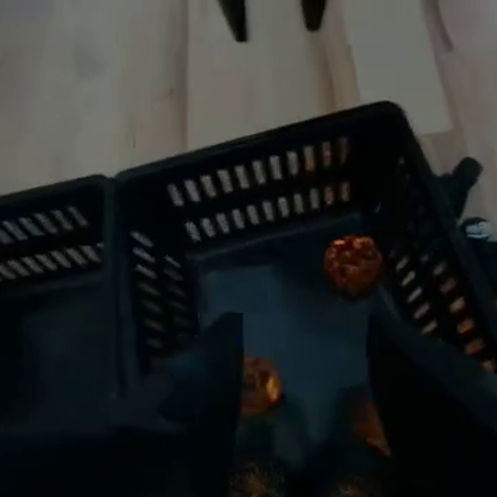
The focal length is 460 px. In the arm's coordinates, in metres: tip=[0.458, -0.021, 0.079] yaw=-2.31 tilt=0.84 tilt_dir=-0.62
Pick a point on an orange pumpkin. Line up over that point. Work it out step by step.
Orange pumpkin: pixel (256, 384)
Going straight down, the gripper lands at: (311, 392)
Gap right in the image ≈ -0.021 m
Gap up in the image ≈ 0.002 m
Image right, in the arm's axes = (cos(yaw), sin(yaw)) = (cos(-2.31), sin(-2.31)) = (-0.674, -0.739)
Image up, in the arm's axes = (-sin(yaw), cos(yaw)) = (0.739, -0.674)
Move = gap right × image right + gap up × image up = -0.021 × (-0.674, -0.739) + 0.002 × (0.739, -0.674) = (0.016, 0.014) m
Target = tip + move = (0.458, -0.021) + (0.016, 0.014) = (0.474, -0.007) m
Length of the move = √(0.016² + 0.014²) = 0.021 m
Lined up to begin with (within 0.02 m)? 0.021 ≥ 0.02, so no
